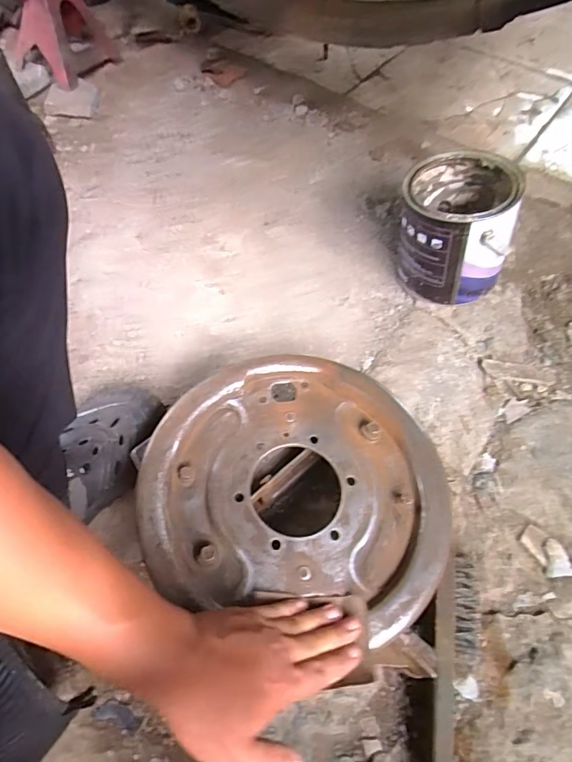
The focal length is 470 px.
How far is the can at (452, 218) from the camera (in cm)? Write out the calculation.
Edge pixels: (460, 151), (460, 304)
Actual size ≈ 21.5 cm
Apparent size = 304 - 151 = 153 px
Depth = focal length * actual size / apparent size = 470 * 21.5 / 153 = 66.0 cm
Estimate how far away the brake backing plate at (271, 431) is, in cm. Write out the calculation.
Edge pixels: (135, 502), (450, 502)
Actual size ≈ 31.3 cm
Apparent size = 450 - 135 = 315 px
Depth = focal length * actual size / apparent size = 470 * 31.3 / 315 = 46.7 cm
